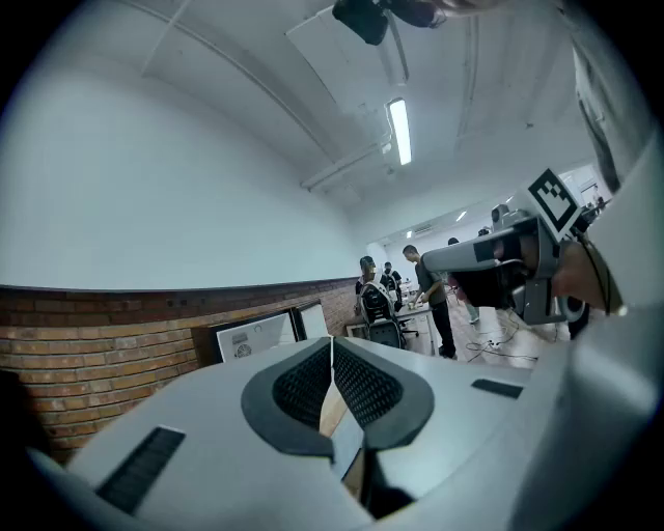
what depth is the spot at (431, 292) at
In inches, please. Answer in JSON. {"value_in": 68.0}
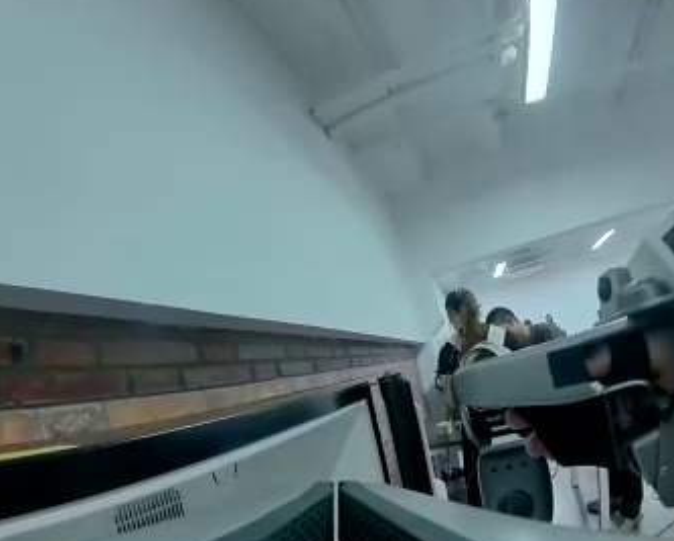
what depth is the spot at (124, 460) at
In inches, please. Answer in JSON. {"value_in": 4.0}
